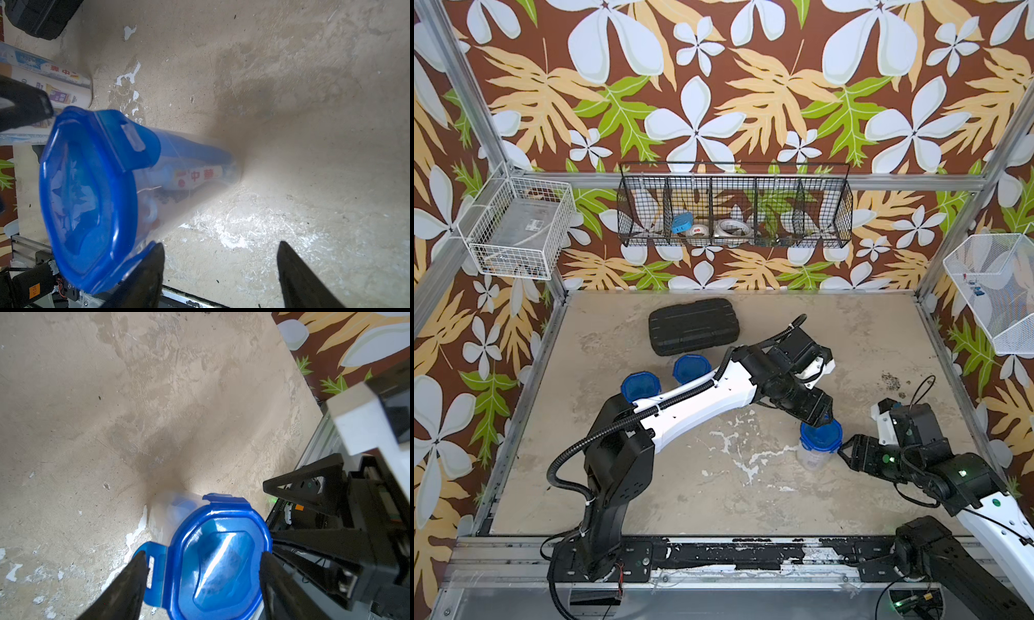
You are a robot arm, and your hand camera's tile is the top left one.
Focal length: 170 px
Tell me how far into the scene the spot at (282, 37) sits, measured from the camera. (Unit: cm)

17.2 cm

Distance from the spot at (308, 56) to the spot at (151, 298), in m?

0.211 m

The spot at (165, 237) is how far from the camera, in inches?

10.5 in

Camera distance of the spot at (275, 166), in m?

0.181 m

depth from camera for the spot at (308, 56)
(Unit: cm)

16.1 cm

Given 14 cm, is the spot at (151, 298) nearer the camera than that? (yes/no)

yes

